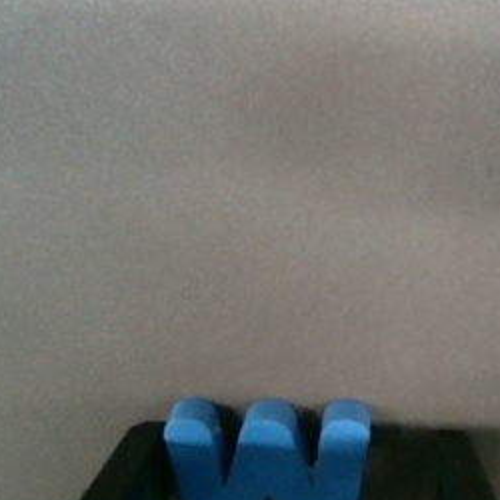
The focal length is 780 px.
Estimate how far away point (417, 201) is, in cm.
13.9
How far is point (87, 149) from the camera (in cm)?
13.9
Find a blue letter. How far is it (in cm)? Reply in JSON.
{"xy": [315, 499], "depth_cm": 14.4}
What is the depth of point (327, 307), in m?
0.144
